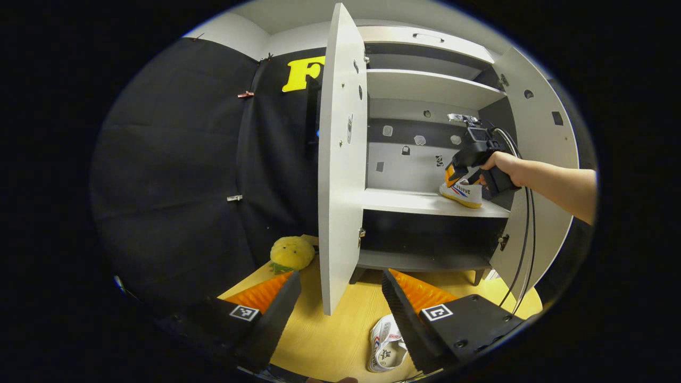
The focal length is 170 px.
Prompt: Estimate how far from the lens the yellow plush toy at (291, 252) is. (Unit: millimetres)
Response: The yellow plush toy at (291, 252) sits about 530 mm away.

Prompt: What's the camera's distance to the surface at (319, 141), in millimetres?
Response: The camera is 179 mm from the surface at (319, 141).

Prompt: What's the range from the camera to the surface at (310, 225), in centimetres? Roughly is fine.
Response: The surface at (310, 225) sits about 90 cm away.

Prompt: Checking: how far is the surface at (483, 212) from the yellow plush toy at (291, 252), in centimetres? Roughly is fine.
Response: About 62 cm apart.

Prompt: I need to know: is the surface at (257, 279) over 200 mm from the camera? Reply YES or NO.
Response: YES

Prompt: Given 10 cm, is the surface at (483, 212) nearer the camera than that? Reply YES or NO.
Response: NO

